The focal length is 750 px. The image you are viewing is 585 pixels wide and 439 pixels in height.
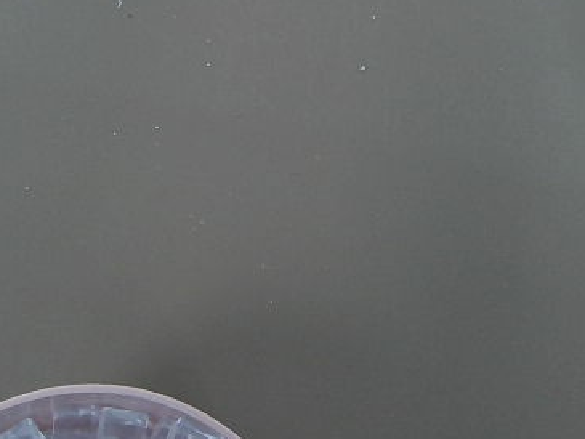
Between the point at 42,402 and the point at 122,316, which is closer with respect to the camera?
the point at 42,402

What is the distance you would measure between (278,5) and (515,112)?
154mm

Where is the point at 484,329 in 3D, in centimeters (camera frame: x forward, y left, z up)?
(41.8, -10.3, -5.9)

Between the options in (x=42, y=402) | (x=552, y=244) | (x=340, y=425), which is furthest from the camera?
(x=552, y=244)

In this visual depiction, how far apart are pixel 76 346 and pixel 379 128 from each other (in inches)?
8.28

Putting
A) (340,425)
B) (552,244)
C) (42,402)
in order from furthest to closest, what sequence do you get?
(552,244) → (340,425) → (42,402)

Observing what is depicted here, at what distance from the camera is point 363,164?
0.433m

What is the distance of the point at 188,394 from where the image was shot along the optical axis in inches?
15.81

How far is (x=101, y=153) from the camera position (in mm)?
425

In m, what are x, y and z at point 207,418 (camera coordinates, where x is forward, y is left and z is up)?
(0.308, 0.035, -0.081)

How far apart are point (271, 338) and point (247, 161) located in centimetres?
10.1

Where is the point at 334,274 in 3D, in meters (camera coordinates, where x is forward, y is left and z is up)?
(0.419, -0.023, -0.030)

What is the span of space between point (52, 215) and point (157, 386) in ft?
0.370

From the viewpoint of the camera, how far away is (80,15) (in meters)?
0.442

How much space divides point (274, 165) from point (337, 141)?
3.9cm

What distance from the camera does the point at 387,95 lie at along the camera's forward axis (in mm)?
442

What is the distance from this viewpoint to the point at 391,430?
0.404 m

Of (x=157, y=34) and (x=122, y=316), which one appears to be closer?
(x=122, y=316)

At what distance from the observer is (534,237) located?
1.411 ft

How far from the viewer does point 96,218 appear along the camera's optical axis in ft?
1.368

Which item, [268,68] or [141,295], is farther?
[268,68]

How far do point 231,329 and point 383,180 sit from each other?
4.74 inches

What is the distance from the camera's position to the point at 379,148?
435 millimetres
